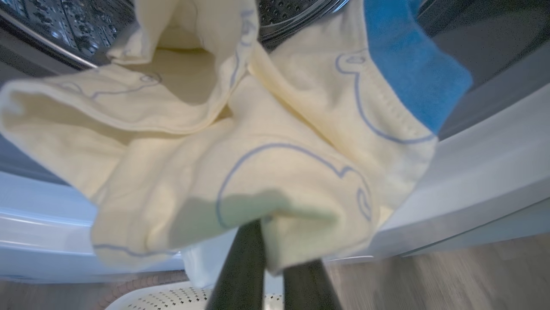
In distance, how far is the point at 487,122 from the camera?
11.1cm

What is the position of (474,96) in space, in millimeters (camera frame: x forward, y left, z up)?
(92, -91, 24)

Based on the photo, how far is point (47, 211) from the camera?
0.466ft

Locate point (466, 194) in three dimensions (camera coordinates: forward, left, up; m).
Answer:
(0.148, -0.139, -0.033)

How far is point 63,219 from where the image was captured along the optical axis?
151 mm

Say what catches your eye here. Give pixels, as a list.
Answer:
- drum (51,21)

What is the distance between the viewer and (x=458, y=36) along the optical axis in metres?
0.097

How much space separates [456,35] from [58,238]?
0.299 metres

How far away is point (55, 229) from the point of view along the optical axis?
15.2 cm

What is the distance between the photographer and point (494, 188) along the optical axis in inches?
5.49

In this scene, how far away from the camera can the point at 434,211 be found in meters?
0.160

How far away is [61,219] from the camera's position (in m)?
0.150
